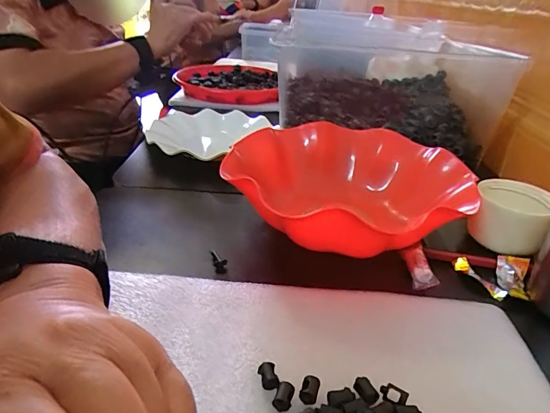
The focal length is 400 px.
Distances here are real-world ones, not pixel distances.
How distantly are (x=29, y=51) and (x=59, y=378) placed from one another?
1.868ft

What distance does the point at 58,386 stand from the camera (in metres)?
0.11

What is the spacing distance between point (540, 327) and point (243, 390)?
228 mm

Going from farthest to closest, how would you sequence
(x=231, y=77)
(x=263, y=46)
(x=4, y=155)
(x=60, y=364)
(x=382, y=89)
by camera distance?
(x=263, y=46), (x=231, y=77), (x=382, y=89), (x=4, y=155), (x=60, y=364)

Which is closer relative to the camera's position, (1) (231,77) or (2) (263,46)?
(1) (231,77)

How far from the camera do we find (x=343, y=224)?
0.935 feet

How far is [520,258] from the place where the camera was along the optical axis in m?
0.34

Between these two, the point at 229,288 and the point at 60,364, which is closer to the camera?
the point at 60,364

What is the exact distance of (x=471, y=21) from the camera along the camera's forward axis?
2.213 feet

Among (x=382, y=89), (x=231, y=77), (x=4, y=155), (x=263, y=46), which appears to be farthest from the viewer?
(x=263, y=46)

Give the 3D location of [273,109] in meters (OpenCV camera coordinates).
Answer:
(-0.002, -0.171, 0.709)

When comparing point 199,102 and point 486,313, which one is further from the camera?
point 199,102

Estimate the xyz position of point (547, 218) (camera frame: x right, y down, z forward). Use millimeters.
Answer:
(217, 10, 321)

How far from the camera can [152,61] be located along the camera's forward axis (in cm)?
65.7

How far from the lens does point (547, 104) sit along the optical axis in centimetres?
44.8

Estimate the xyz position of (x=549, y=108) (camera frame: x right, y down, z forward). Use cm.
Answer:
(30.4, -10.9, 44.6)

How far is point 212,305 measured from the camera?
0.28 meters

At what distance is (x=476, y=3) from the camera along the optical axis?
643 mm

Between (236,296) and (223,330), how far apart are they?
0.03m

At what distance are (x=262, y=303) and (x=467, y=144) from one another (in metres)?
0.36

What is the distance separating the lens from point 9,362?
0.374 ft

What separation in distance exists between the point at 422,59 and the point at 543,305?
460 millimetres

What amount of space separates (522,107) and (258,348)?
0.45 m
